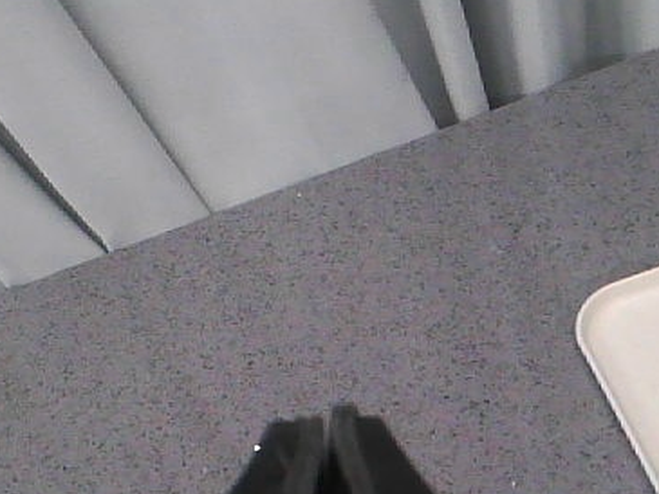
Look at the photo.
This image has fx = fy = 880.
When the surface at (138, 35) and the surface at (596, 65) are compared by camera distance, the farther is the surface at (596, 65).
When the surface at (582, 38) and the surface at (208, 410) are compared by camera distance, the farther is the surface at (582, 38).
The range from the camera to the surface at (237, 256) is 66 centimetres.
